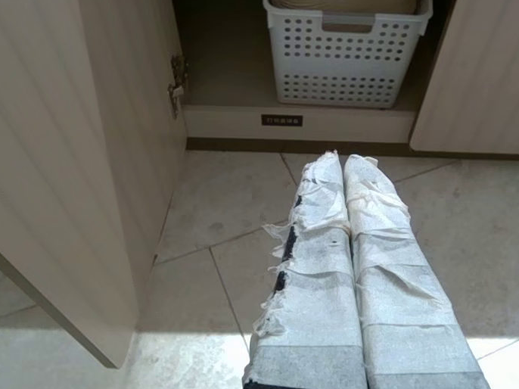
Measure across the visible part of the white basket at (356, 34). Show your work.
Physical size ≈ 24.8 cm
Opposite edges: (272, 48), (426, 24)
Size in the image = √((426 − 272)² + (48 − 24)²) = 156 px
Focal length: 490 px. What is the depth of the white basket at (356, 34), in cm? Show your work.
Depth = focal length × physical size ÷ size in the image = 490 × 24.8 ÷ 156 = 77.9 cm
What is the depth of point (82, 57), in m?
0.50
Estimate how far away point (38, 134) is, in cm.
43.2
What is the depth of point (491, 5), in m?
0.65
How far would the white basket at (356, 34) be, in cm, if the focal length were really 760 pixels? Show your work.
Depth = focal length × physical size ÷ size in the image = 760 × 24.8 ÷ 156 = 120.8 cm
